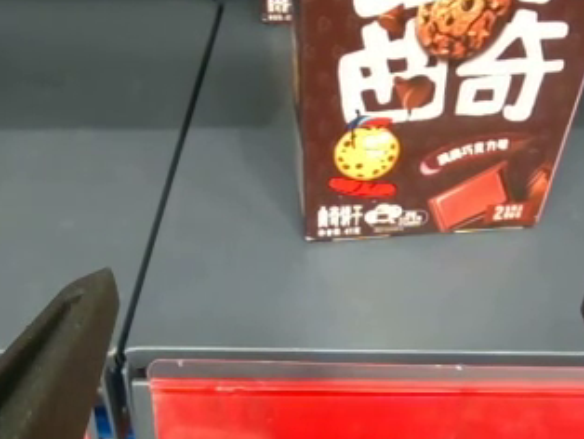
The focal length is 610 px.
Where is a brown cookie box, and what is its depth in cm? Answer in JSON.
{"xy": [445, 60], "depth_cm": 18.5}
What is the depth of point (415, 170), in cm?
21.3
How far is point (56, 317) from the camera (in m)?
0.101
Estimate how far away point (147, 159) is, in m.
0.273
